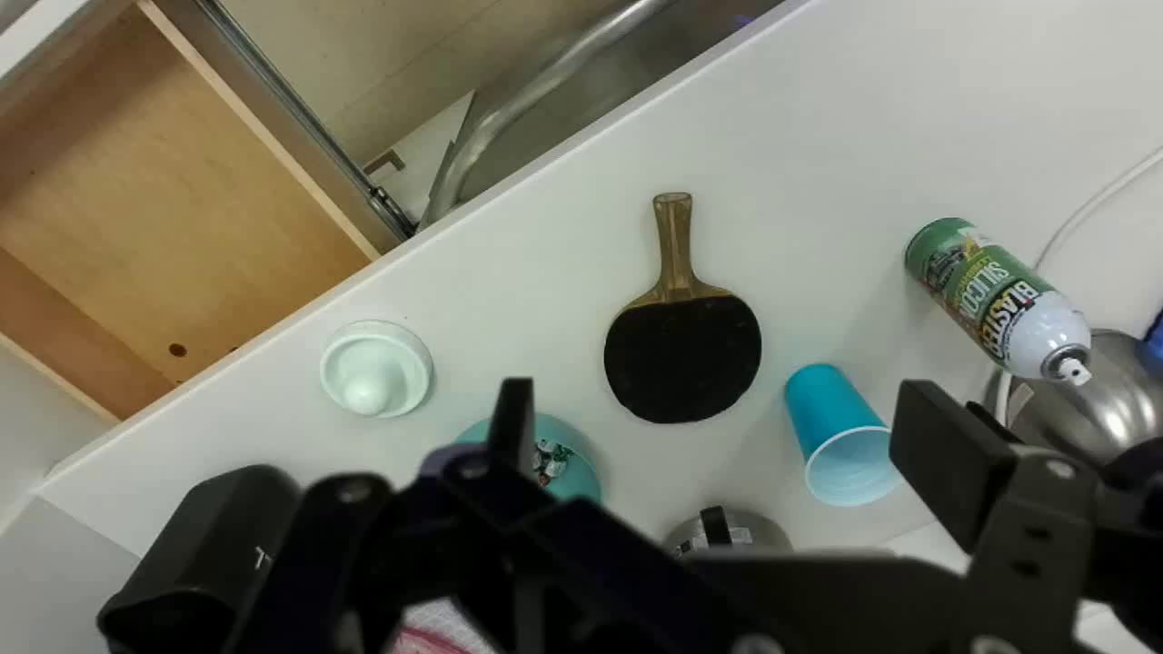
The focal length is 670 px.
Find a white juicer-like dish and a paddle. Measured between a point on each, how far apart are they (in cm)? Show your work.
White juicer-like dish: at (376, 368), depth ≈ 61.2 cm
Paddle: at (683, 360), depth ≈ 65.8 cm
Gap in the image plane ≈ 28.9 cm
Depth gap = 65.8 − 61.2 = 4.6 cm
Total distance = √(gap in the image plane² + depth gap²) = √(28.9² + 4.6²) = 29.3 cm
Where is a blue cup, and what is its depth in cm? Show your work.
Position in the image: (831, 413)
Edge pixels: (822, 364), (861, 504)
Size in pixels = √((861 − 822)² + (504 − 364)²) = 145 px
Real size ≈ 14.1 cm
Distance from the camera = focal length × real size ÷ size in pixels = 670 × 14.1 ÷ 145 = 65.2 cm
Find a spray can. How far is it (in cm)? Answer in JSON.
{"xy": [977, 282], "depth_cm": 52.8}
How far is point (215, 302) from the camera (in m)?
0.809
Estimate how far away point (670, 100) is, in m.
0.532
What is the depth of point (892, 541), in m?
0.852
